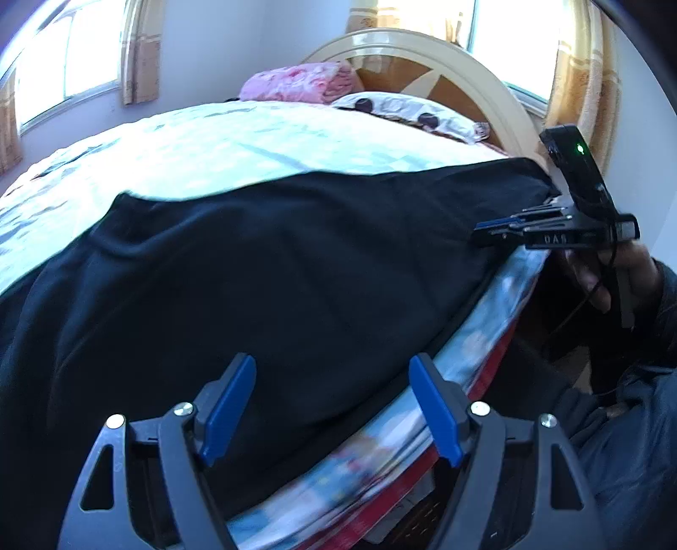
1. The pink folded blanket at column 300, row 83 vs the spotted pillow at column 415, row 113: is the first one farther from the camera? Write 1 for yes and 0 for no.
1
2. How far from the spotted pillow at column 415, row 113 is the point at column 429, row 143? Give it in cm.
40.5 cm
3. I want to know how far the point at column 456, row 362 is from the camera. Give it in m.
0.157 m
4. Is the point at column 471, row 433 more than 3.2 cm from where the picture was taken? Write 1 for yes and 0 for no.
1
